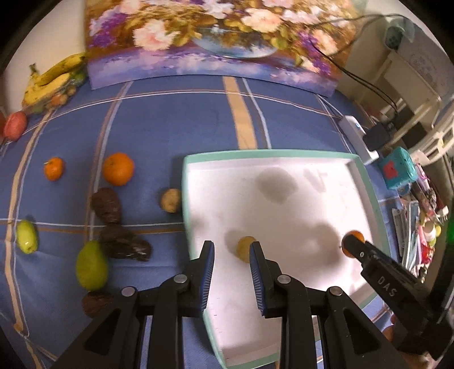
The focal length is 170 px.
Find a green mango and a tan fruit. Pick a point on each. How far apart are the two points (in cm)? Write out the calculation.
Green mango: at (91, 265), depth ≈ 11.7 cm
Tan fruit: at (170, 199), depth ≈ 16.8 cm
Difference in the image plane ≈ 9.5 cm
Depth difference = 16.8 - 11.7 = 5.1 cm
Distance = √(difference in the image plane² + depth difference²) = √(9.5² + 5.1²) = 10.8 cm
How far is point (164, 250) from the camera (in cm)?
16.6
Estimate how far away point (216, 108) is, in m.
0.24
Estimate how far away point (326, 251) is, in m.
0.20
